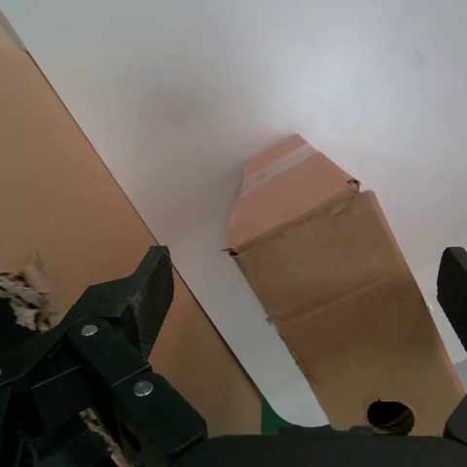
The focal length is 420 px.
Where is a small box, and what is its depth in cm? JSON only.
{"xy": [336, 293], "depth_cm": 14.5}
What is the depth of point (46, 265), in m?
0.229
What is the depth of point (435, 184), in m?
0.400
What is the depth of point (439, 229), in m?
0.418
